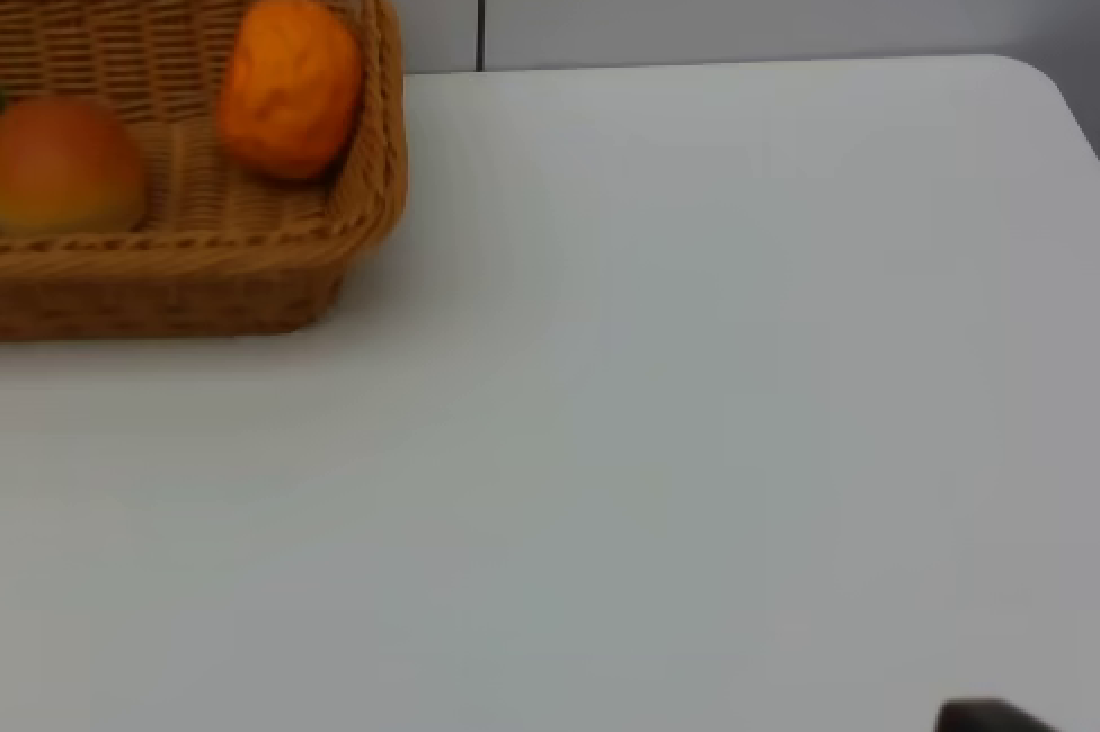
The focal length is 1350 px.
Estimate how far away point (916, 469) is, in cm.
48.4
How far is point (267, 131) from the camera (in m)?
0.553
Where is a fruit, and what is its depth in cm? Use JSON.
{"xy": [296, 68], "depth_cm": 54.5}
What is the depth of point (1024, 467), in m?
0.482
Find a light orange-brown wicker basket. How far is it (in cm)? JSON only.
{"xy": [235, 251], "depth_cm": 48.2}
